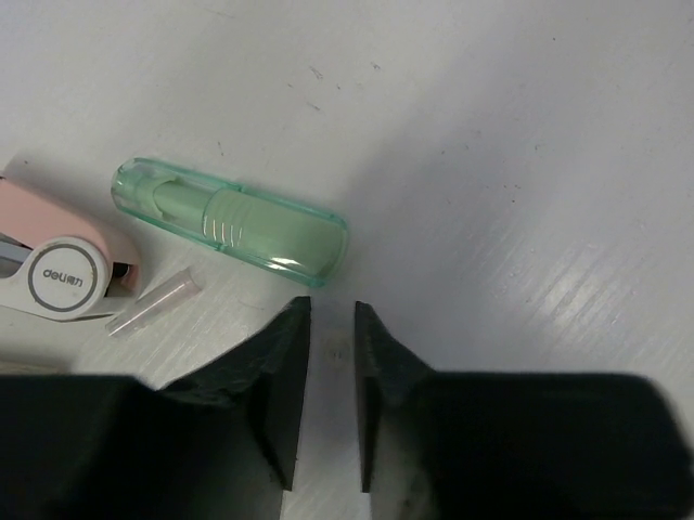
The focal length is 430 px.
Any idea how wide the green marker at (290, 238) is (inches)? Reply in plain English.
Probably around 1.0 inches.
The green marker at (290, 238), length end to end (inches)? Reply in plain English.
Maybe 3.3 inches.
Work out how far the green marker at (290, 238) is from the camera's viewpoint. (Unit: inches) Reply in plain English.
I'd say 5.7 inches.
